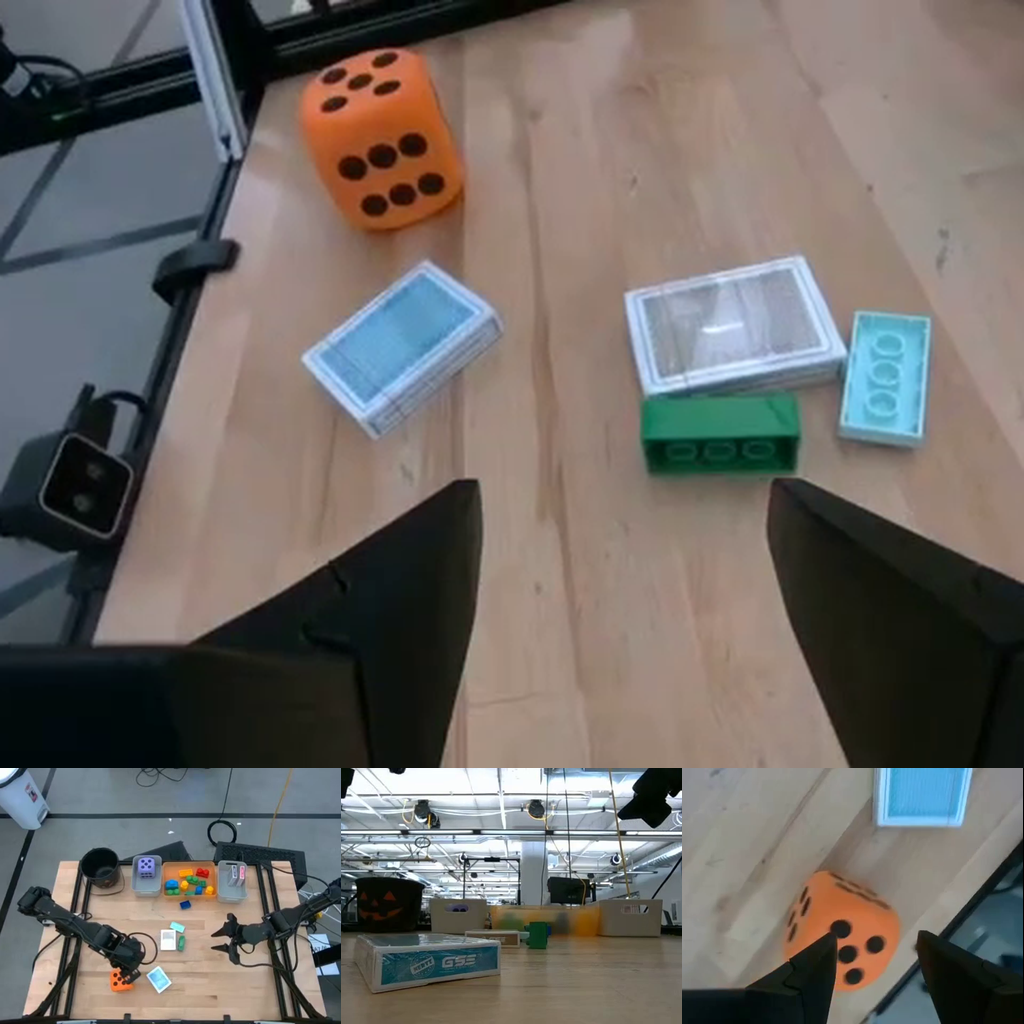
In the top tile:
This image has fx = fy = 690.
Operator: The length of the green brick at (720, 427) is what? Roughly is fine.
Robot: 63 mm
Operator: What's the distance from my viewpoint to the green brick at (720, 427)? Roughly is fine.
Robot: 281 mm
